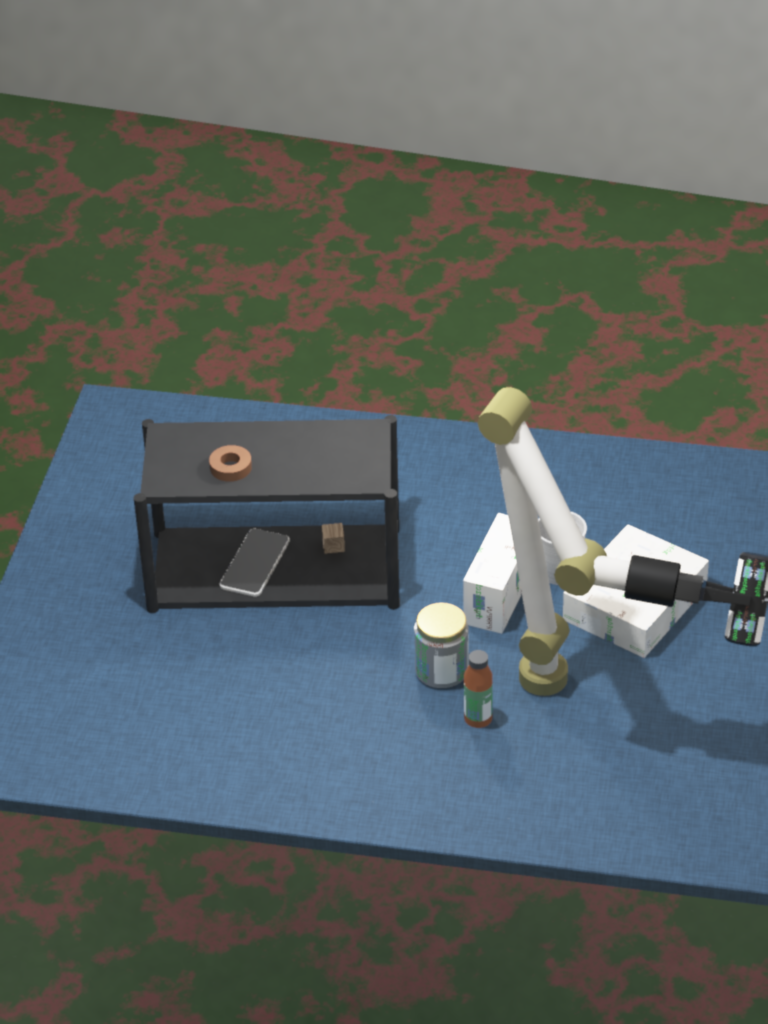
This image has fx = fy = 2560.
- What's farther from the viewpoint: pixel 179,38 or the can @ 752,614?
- From the camera's viewpoint, the farther of pixel 179,38 and the can @ 752,614 is pixel 179,38.
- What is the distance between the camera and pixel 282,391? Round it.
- Pixel 282,391 lies at roughly 6.0m from the camera.
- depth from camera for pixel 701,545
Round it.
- The scene depth at pixel 701,545 is 4.3m.
